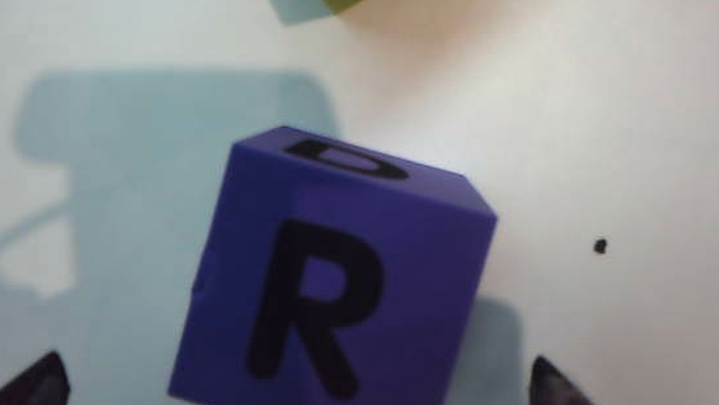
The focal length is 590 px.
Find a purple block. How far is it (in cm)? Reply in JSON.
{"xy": [334, 288], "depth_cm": 11.4}
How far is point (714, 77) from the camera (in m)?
0.152
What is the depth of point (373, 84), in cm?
16.0
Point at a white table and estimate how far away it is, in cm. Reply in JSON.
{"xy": [653, 86], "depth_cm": 15.4}
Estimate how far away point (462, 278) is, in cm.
11.1
